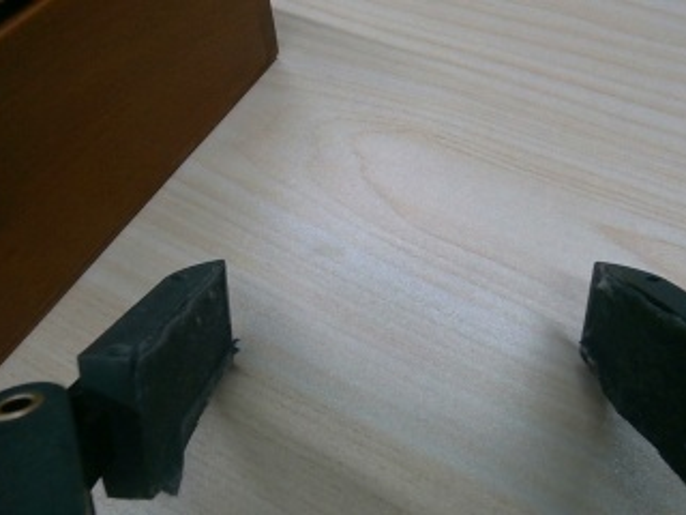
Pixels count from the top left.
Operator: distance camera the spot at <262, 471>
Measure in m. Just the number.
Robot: 0.092
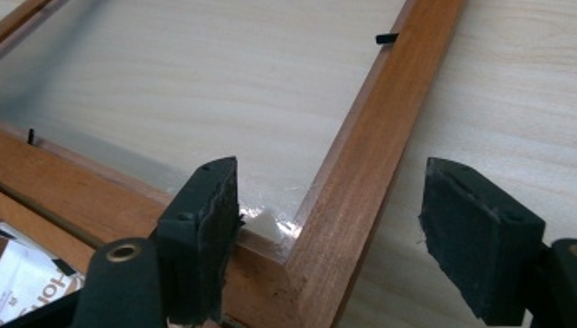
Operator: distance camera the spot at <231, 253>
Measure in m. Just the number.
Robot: 0.084
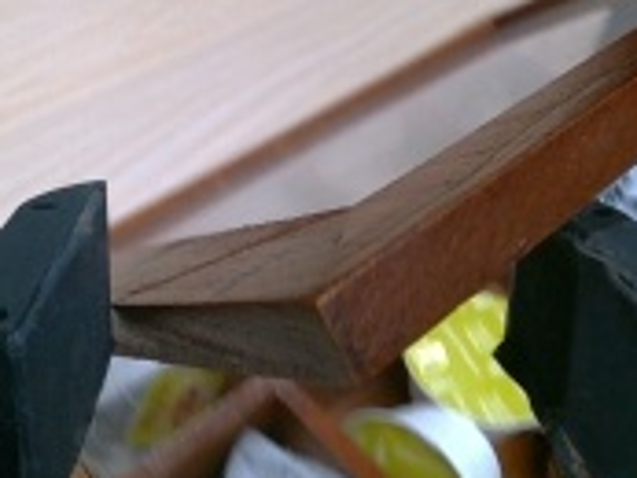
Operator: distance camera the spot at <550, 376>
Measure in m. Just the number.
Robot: 0.095
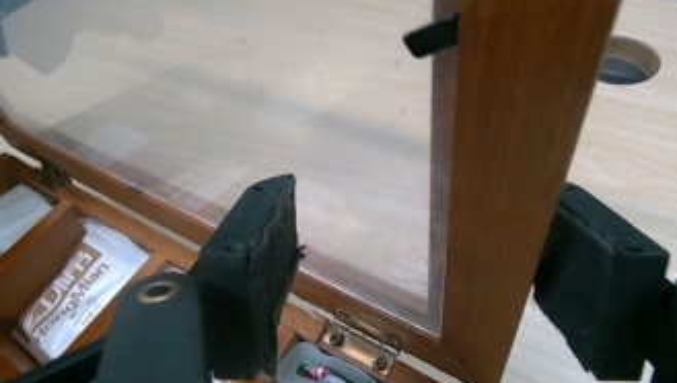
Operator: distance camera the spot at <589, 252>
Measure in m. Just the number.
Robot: 0.069
